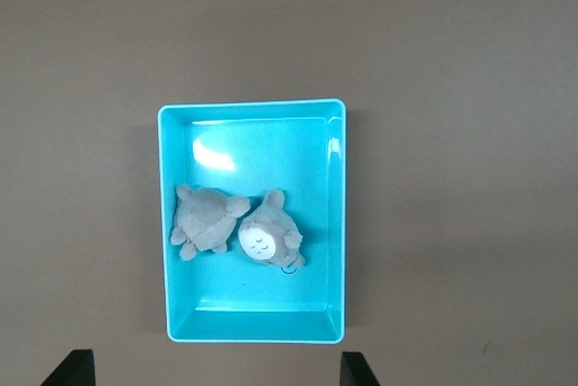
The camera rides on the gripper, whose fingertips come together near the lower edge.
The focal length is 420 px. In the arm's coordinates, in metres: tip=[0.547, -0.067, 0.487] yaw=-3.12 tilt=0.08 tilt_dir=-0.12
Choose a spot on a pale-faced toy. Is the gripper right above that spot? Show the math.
Pale-faced toy: at (270, 242)
Going straight down, the gripper lands at: (260, 239)
Offset right in the picture ≈ 0.014 m
Offset up in the picture ≈ -0.003 m
Picture right, in the arm's axes = (cos(yaw), sin(yaw)) = (cos(-3.12), sin(-3.12)) = (-1.000, -0.022)
Picture up, in the arm's axes = (-sin(yaw), cos(yaw)) = (0.022, -1.000)
Move = offset right · picture right + offset up · picture up = 0.014 · (-1.000, -0.022) + (-0.003) · (0.022, -1.000) = (-0.014, 0.003) m
Target = tip + move = (0.547, -0.067) + (-0.014, 0.003) = (0.533, -0.064) m
Distance to move = √((-0.014)² + 0.003²) = 0.014 m
Lined up (within 0.02 m)? 0.014 < 0.02, so yes
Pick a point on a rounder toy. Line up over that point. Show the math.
Rounder toy: at (205, 219)
Going straight down, the gripper lands at: (260, 239)
Offset right in the picture ≈ -0.077 m
Offset up in the picture ≈ 0.029 m
Picture right, in the arm's axes = (cos(yaw), sin(yaw)) = (cos(-3.12), sin(-3.12)) = (-1.000, -0.022)
Picture up, in the arm's axes = (-sin(yaw), cos(yaw)) = (0.022, -1.000)
Move = offset right · picture right + offset up · picture up = -0.077 · (-1.000, -0.022) + 0.029 · (0.022, -1.000) = (0.078, -0.027) m
Target = tip + move = (0.547, -0.067) + (0.078, -0.027) = (0.625, -0.094) m
Distance to move = √(0.078² + (-0.027)²) = 0.083 m
Lined up already (within 0.02 m)? 0.083 ≥ 0.02, so no
